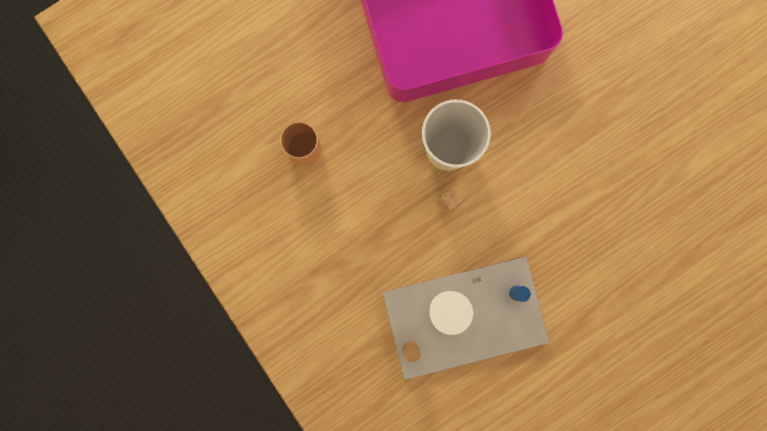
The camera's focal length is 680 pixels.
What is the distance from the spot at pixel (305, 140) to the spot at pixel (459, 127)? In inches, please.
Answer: 8.0
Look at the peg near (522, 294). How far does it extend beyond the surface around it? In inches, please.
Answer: 1.6
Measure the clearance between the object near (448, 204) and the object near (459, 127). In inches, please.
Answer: 0.9
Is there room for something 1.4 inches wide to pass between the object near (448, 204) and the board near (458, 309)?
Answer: yes
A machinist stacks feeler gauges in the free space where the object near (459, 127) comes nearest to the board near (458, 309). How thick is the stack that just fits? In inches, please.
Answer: 5.1
